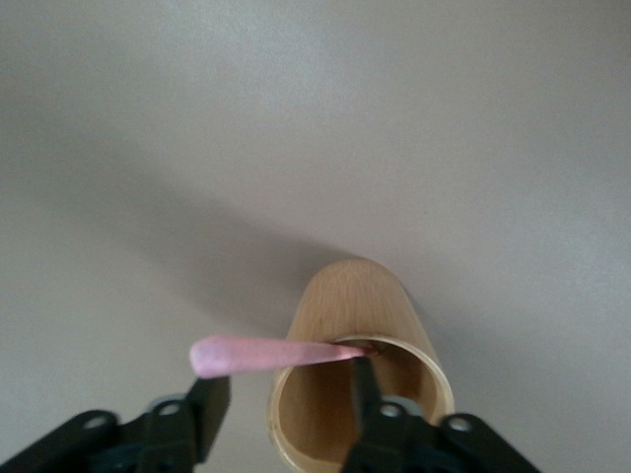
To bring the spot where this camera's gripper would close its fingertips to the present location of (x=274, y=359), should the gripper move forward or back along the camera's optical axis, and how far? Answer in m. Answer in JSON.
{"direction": "back", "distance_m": 0.063}

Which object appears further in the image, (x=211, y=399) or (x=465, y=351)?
(x=465, y=351)

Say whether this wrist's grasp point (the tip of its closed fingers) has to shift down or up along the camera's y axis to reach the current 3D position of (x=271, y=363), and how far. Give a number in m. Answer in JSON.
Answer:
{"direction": "up", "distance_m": 0.027}

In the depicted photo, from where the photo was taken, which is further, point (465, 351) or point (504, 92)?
point (465, 351)

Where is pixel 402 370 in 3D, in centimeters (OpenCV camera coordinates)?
(5.3, 8.2, 23.7)

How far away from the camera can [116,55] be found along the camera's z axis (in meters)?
0.266

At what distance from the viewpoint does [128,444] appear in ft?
0.342

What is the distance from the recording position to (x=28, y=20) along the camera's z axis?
0.265 m

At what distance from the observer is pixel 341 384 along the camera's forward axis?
0.812 feet

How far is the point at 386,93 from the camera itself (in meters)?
0.258

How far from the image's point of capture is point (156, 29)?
26.0 cm

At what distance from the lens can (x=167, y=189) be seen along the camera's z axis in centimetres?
28.2

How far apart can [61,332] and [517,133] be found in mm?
383

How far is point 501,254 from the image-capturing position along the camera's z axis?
275 mm

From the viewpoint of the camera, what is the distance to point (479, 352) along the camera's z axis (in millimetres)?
292

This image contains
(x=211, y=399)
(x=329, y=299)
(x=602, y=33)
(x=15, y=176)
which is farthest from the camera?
(x=15, y=176)

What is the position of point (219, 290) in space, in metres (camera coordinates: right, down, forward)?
(-0.076, 0.040, 0.295)

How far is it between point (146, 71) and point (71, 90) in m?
0.058

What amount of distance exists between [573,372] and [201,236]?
0.302m

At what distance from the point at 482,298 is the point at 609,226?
10.0 centimetres

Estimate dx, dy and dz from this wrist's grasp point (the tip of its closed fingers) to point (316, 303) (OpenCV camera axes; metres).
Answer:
(0.010, -0.022, 0.058)

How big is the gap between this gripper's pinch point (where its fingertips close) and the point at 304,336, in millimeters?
23

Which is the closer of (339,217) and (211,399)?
(211,399)

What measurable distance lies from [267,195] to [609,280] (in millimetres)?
255

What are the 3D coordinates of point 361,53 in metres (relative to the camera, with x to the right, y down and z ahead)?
(0.029, -0.124, 0.254)

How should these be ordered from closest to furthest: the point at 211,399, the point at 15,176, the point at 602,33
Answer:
the point at 211,399 < the point at 602,33 < the point at 15,176

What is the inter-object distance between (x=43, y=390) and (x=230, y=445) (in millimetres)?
168
